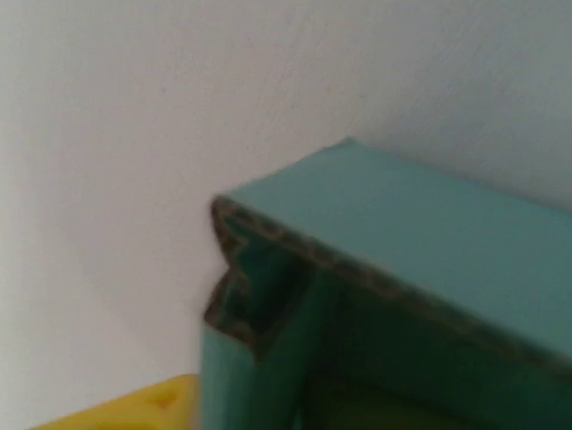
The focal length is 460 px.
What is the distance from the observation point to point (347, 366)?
84 millimetres

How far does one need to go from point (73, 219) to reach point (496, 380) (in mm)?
113

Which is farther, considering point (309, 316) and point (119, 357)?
point (119, 357)

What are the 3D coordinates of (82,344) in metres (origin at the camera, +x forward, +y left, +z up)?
(0.153, 0.071, -0.046)

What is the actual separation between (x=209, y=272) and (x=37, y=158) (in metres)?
0.069

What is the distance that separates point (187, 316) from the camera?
4.42 inches

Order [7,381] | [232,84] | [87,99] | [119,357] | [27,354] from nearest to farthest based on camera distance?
[232,84]
[87,99]
[119,357]
[27,354]
[7,381]

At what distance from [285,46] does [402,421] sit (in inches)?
2.43

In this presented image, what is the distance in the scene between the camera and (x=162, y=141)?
96 millimetres

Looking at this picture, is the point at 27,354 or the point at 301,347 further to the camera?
the point at 27,354

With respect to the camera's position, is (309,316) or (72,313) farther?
(72,313)

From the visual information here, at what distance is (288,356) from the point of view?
2.61 inches

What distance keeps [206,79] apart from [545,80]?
0.054m

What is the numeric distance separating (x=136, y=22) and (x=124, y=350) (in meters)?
0.096

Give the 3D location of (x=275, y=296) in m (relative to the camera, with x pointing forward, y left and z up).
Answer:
(0.061, 0.002, -0.011)

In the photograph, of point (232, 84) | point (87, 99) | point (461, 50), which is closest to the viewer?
point (461, 50)

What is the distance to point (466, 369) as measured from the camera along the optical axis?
0.072m

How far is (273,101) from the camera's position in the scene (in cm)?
7.8

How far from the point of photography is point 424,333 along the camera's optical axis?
0.244 feet

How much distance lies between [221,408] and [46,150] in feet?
0.329

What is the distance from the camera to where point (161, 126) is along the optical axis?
0.095 meters

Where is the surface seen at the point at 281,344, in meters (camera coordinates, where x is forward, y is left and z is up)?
(0.062, 0.001, -0.018)

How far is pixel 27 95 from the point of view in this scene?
0.395ft
